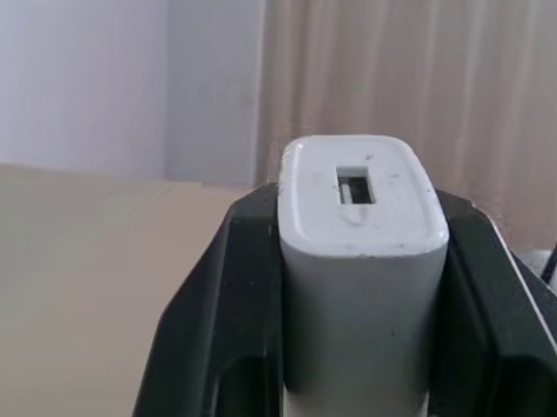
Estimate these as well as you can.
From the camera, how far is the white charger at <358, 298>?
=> 6.9 centimetres
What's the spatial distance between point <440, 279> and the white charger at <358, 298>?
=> 1.1 centimetres
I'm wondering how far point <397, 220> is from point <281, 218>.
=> 1.5 centimetres
